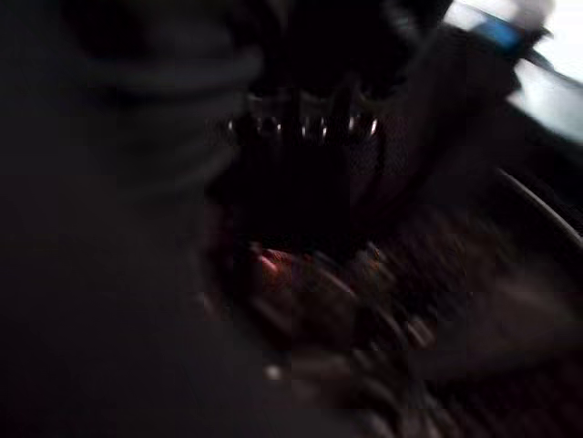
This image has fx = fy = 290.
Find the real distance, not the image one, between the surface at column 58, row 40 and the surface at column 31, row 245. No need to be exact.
6 cm

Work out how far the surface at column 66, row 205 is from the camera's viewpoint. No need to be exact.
7 cm

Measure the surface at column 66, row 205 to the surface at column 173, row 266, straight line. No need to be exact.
3 cm

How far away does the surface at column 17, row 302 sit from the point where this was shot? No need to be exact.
6 cm

